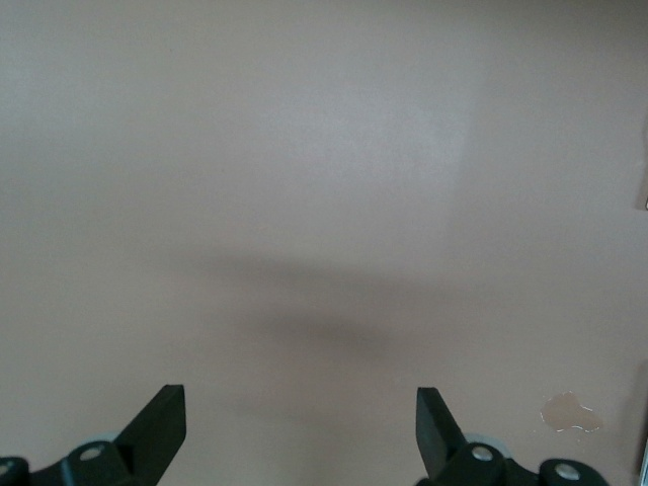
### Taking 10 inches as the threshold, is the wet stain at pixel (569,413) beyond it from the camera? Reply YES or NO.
YES

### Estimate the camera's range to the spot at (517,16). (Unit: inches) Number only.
19.2

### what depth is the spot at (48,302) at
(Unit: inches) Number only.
22.5

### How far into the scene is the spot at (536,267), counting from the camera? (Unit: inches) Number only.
21.0

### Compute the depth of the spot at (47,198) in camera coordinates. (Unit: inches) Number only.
21.6

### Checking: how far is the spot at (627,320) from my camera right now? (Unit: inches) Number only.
21.1

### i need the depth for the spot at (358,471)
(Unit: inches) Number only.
23.1

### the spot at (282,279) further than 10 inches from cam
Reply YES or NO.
YES

